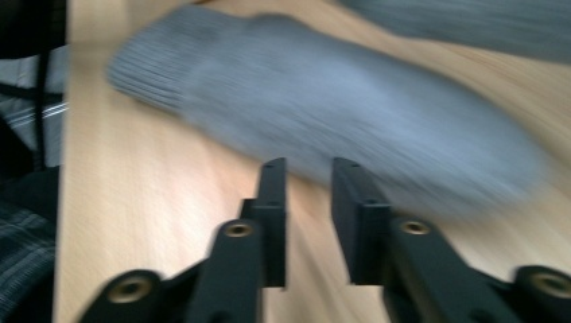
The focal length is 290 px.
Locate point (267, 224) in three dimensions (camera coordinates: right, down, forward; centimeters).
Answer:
(-0.4, 1.5, 7.2)

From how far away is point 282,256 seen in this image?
7.3 cm

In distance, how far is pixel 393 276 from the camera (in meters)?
0.067

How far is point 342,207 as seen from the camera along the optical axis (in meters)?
0.086

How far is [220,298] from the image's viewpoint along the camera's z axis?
0.049 meters

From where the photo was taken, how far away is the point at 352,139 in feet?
0.478

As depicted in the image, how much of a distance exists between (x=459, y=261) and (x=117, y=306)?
0.065 meters

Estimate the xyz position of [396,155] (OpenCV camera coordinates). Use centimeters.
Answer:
(4.9, -0.3, 12.9)

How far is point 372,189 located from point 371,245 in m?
0.015

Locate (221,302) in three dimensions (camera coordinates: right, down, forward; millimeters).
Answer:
(-11, 24, 49)

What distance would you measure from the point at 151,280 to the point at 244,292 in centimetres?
2.2

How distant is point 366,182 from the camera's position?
85mm

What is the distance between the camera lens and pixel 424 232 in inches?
2.68

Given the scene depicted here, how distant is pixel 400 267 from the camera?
0.062 m

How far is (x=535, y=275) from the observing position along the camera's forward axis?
0.059m
